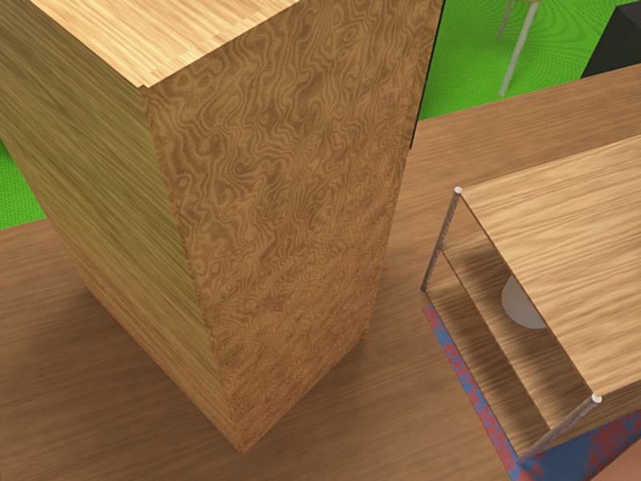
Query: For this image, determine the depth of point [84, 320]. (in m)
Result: 0.987
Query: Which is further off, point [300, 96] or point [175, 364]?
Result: point [175, 364]
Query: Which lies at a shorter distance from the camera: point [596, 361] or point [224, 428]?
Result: point [596, 361]
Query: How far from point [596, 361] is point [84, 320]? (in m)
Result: 0.771
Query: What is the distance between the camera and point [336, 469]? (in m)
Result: 0.867
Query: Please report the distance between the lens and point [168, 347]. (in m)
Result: 0.759
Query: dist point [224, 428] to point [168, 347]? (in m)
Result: 0.161
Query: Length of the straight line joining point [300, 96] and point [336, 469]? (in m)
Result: 0.629
